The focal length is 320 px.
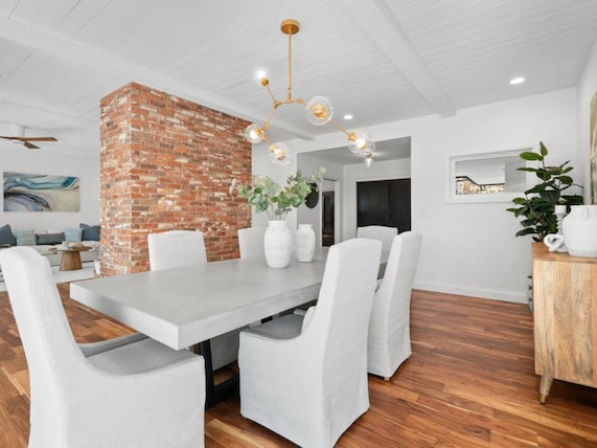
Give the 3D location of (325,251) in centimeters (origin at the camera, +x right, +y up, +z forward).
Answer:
(25, -26, 295)

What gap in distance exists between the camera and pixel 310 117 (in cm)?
227

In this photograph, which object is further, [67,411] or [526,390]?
[526,390]

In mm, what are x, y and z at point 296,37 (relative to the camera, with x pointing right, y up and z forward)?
(-19, 1487, 2520)

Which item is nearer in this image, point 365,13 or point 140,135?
point 365,13

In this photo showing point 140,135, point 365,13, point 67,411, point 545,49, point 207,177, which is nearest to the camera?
point 67,411

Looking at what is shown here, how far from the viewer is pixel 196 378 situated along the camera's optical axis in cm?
114

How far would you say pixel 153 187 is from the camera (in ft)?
11.2

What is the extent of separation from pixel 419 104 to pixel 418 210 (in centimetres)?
143

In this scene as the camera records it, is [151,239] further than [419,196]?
No

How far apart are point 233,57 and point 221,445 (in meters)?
2.88

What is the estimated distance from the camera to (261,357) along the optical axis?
1423 millimetres

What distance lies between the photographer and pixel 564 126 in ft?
11.8

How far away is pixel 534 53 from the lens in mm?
2834

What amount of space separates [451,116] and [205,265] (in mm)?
3785

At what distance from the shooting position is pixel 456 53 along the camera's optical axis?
9.18 ft

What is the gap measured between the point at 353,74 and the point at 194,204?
233 cm

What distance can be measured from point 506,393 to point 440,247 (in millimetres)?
2677

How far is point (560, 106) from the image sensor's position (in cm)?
360

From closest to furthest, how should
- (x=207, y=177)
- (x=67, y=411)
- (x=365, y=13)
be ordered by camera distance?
(x=67, y=411) → (x=365, y=13) → (x=207, y=177)

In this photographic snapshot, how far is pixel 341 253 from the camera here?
3.94 feet

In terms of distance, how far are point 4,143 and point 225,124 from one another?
17.1 feet

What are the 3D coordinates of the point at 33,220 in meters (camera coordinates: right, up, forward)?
(-5.70, 0.08, 6.66)
